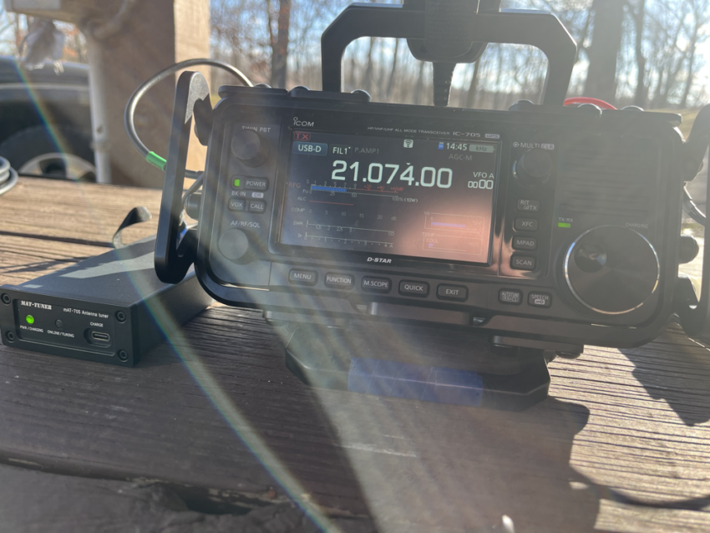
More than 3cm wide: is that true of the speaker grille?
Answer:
yes
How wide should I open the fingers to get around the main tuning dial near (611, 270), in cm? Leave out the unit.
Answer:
4.1
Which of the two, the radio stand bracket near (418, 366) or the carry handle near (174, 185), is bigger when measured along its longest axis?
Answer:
radio stand bracket
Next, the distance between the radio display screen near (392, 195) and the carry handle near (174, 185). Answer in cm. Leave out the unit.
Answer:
10.3
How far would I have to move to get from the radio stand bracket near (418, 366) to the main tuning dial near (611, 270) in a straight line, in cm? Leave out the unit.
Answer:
9.5
